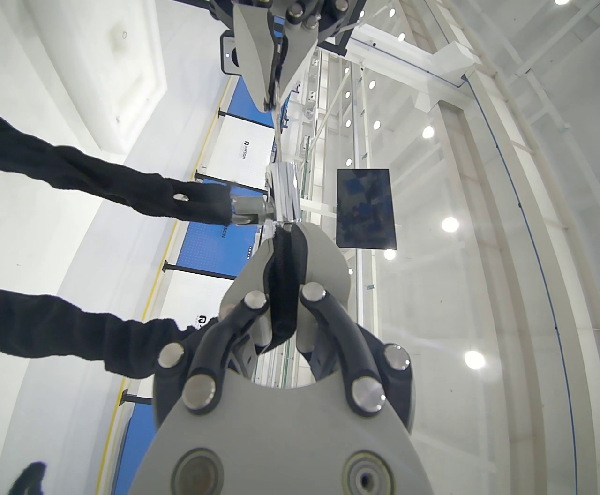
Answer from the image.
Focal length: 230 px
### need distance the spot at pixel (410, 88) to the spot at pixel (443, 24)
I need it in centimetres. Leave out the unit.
122

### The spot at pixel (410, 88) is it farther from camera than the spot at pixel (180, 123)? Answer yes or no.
yes

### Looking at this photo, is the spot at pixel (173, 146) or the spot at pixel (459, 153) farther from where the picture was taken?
spot at pixel (459, 153)

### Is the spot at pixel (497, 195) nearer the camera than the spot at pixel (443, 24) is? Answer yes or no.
yes

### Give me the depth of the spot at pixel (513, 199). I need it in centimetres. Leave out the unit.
310

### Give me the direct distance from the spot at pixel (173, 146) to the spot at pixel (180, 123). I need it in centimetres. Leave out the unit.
28

